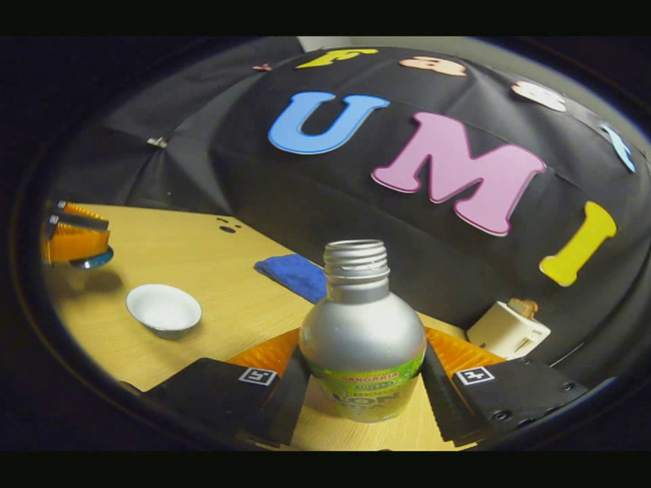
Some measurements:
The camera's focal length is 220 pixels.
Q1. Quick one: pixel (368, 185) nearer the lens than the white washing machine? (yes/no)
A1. Not in view.

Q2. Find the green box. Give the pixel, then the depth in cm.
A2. Not in frame.

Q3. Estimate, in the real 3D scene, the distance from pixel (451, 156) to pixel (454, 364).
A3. 51.7 cm.

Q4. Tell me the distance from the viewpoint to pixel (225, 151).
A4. 54.8 cm.

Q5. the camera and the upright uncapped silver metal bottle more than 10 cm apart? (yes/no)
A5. No.

